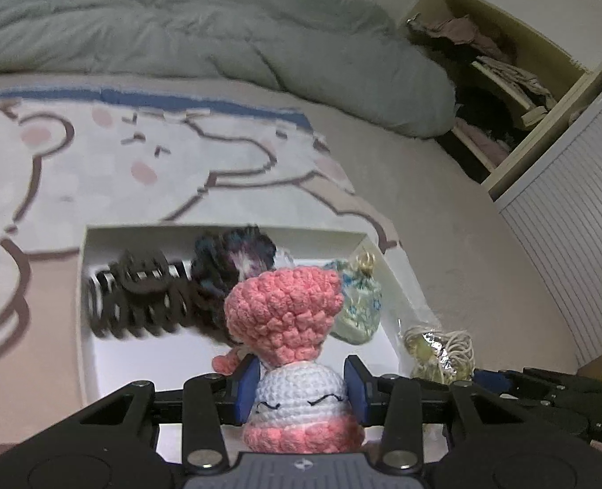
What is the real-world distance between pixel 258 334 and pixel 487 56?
1431 mm

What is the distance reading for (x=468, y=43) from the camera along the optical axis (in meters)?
1.015

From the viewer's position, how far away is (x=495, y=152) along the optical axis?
3.316 feet

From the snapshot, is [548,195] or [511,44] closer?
[548,195]

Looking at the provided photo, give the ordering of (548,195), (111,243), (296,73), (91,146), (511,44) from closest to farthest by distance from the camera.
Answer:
(111,243) → (91,146) → (296,73) → (548,195) → (511,44)

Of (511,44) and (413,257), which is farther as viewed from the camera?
(511,44)

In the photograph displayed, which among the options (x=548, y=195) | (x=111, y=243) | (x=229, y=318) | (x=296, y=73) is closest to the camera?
(x=229, y=318)

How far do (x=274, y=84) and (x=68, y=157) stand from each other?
54.1 centimetres

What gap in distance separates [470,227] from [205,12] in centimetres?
81.6

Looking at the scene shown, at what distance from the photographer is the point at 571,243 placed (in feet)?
2.536

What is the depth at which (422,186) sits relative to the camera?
0.768 meters

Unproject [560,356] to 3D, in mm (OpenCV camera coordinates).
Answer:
(667, 262, 617)

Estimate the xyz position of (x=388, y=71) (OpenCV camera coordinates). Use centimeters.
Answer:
(27.1, -55.4, 91.8)

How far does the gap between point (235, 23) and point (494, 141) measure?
3.151 ft

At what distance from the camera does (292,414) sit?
109mm

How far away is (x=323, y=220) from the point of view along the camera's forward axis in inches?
17.47

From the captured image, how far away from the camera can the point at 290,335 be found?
13.4cm

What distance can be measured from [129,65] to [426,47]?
4.038 ft

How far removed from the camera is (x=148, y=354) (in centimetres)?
22.9

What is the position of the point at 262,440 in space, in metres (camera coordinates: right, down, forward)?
(-0.014, 0.071, 0.105)

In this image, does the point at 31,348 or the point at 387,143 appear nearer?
the point at 31,348

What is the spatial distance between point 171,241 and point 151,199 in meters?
0.094

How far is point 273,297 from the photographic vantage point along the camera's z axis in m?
0.133
